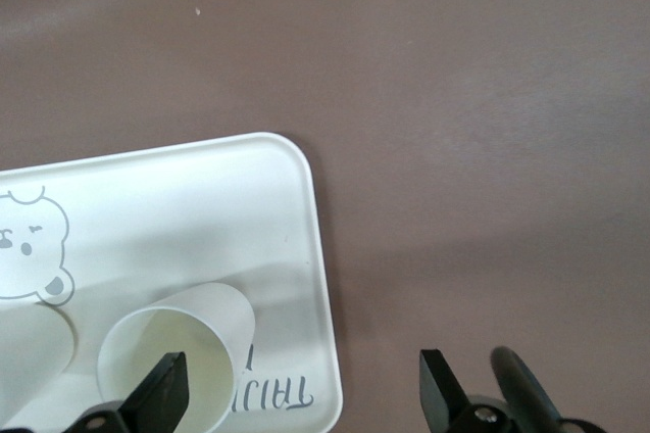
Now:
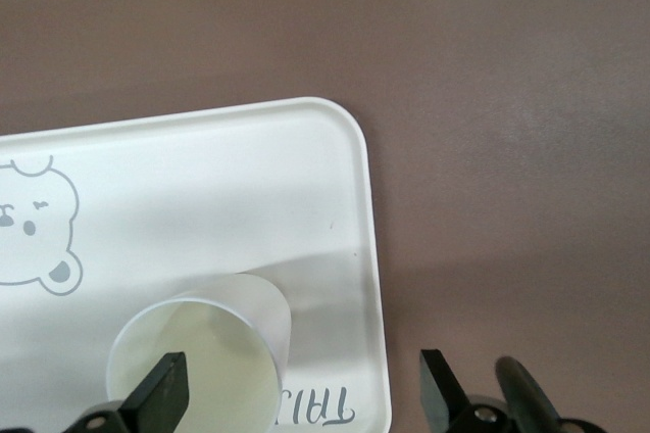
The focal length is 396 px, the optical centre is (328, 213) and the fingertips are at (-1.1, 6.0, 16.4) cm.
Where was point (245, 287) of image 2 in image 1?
[211, 294]
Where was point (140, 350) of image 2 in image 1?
[124, 352]
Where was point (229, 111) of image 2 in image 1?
[193, 146]
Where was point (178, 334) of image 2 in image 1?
[154, 337]
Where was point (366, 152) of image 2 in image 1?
[311, 178]
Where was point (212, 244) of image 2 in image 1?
[183, 258]
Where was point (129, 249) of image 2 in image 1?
[113, 265]
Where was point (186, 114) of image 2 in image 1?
[157, 149]
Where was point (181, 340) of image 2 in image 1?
[157, 342]
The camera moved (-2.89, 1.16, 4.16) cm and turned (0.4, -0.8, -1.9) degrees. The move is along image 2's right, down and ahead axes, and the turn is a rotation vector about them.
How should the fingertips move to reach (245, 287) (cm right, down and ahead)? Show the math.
In image 1: (211, 294)
Lens distortion: small
With the camera's turn undone = (211, 294) rotated by (-0.4, 0.8, 1.9) degrees = (214, 293)
Disparity in x = 214 − 245 = -31 px
Pixels from centre = 214 − 328 = -114 px
Depth = (focal length × move right − pixels from centre × move ahead) / disparity = (396 × (-2.89) − (-114) × 4.16) / (-31) = (-1144.44 − (-474.24)) / (-31) = -670.2 / (-31) = 21.6 cm
Right of the camera = (x − centre x) × depth / focal length = (245 − 328) × 21.6 / 396 = -4.5 cm
Down from the camera = (y − centre y) × depth / focal length = (287 − 213) × 21.6 / 396 = 4.0 cm
From the fingertips = (right, down, depth) − fingertips = (-4.5, 4.0, 21.6) − (-1.1, 6.0, 16.4) = (-3.4, -2.0, 5.2) cm
Is that point where the fingertips would close? no
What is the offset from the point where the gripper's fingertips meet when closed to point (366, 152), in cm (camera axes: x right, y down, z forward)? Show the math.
In image 1: (311, 178)
Lens distortion: small
With the camera's turn undone = (311, 178) rotated by (-0.4, 0.8, 1.9) degrees = (318, 180)
Disparity in x = 318 − 366 = -48 px
Pixels from centre = 318 − 328 = -10 px
Depth = (focal length × move right − pixels from centre × move ahead) / disparity = (396 × (-2.89) − (-10) × 4.16) / (-48) = (-1144.44 − (-41.6)) / (-48) = -1102.84 / (-48) = 23.0 cm
Right of the camera = (x − centre x) × depth / focal length = (366 − 328) × 23.0 / 396 = 2.2 cm
Down from the camera = (y − centre y) × depth / focal length = (152 − 213) × 23.0 / 396 = -3.5 cm
From the fingertips = (right, down, depth) − fingertips = (2.2, -3.5, 23.0) − (-1.1, 6.0, 16.4) = (3.3, -9.5, 6.6) cm
Is that point where the fingertips would close? no
